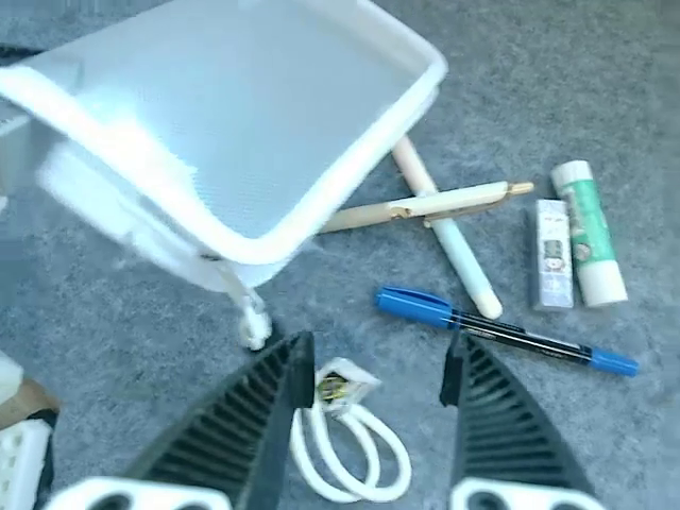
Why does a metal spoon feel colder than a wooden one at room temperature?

Metal conducts heat away from your hand faster than wood does.

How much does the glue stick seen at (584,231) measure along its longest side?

Approx. 8.2 cm

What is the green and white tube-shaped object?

A glue stick.

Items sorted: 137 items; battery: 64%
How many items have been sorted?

137 items.

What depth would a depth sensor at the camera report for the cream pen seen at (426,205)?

Approx. 26.0 cm

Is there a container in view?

Yes, a white one.

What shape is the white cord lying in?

Loops.

